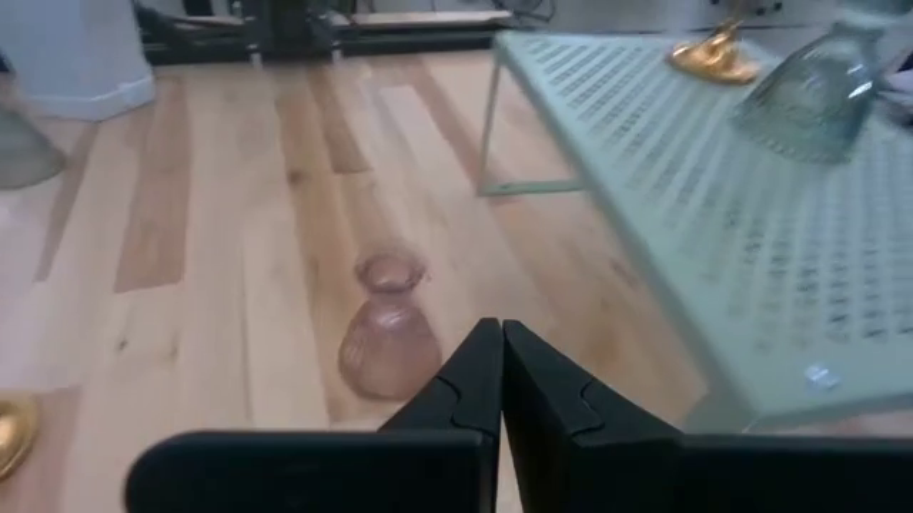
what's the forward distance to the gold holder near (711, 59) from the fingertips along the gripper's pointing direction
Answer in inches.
Close to 10.6 in.

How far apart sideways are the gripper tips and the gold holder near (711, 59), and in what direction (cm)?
It comes to 17.2 cm right.

